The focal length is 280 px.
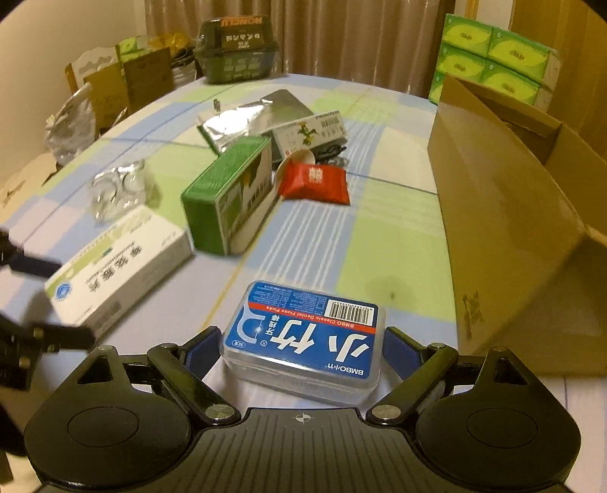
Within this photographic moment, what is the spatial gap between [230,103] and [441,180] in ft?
1.336

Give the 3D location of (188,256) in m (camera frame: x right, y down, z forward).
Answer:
(-0.094, -0.006, 0.224)

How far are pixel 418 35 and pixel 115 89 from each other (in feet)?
4.636

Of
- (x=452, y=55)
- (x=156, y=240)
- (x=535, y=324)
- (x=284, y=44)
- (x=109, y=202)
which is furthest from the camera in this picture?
(x=284, y=44)

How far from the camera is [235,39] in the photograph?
482mm

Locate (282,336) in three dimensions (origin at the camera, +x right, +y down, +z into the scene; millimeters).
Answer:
(-9, 33, 125)

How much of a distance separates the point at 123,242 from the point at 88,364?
6.27 inches

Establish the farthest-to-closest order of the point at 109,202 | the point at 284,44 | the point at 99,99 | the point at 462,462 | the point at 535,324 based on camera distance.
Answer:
the point at 284,44
the point at 99,99
the point at 109,202
the point at 535,324
the point at 462,462

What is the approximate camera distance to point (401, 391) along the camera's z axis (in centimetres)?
6.7

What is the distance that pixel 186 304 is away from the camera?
0.194 metres

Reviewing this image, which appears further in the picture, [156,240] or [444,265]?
[444,265]

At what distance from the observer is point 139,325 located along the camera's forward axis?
179mm

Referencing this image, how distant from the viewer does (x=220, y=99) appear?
49.3 centimetres

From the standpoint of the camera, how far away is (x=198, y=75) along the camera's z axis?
1.319 m

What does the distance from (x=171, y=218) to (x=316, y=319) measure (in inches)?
7.74

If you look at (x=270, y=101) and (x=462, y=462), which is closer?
(x=462, y=462)

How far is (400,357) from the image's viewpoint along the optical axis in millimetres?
114

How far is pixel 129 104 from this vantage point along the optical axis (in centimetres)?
89.7

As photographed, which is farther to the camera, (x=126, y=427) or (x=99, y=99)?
(x=99, y=99)

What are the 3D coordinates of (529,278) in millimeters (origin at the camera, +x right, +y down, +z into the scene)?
(111, 8, 107)

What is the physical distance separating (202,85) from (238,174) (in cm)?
55.4

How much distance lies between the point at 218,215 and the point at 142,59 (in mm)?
1251

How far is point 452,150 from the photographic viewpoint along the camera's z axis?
250mm
